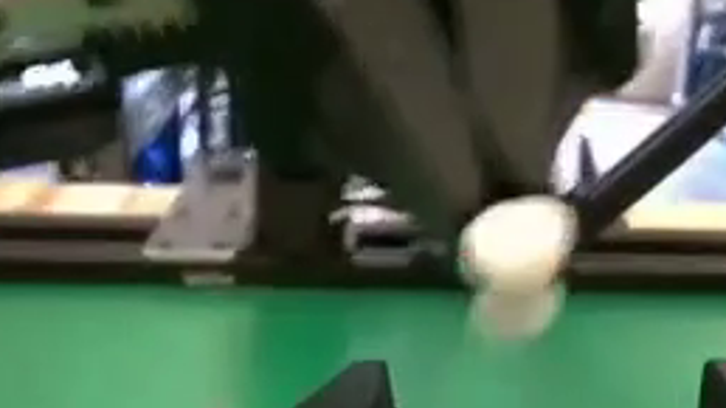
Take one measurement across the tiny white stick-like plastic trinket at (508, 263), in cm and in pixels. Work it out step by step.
Physical size ≈ 1.2 cm
Edges: (459, 253), (561, 274)
Size in pixels = sqrt((561 - 459)^2 + (274 - 253)^2) = 104 px
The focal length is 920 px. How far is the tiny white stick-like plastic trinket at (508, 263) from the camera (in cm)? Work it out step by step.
Distance from the camera = focal length * physical size / size in pixels = 920 * 1.2 / 104 = 10.6 cm
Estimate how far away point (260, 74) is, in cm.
15.3
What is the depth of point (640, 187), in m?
0.542
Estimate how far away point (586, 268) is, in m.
0.551
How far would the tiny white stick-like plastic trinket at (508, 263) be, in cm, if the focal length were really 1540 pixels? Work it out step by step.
Distance from the camera = focal length * physical size / size in pixels = 1540 * 1.2 / 104 = 17.8 cm
